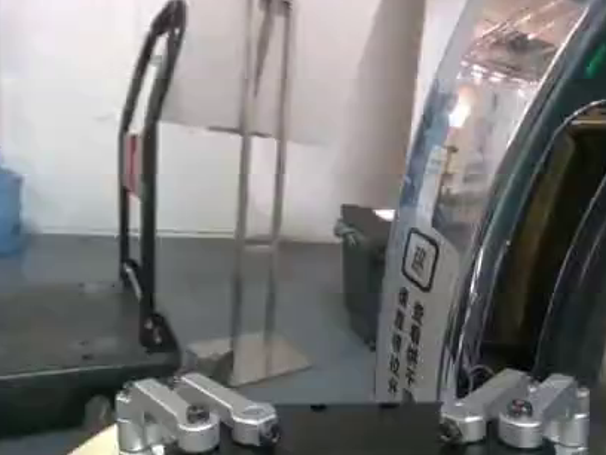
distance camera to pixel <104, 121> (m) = 2.839
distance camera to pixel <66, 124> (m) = 2.791
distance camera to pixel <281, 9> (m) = 1.300
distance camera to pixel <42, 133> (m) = 2.766
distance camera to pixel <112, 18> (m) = 2.767
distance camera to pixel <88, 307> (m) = 1.205
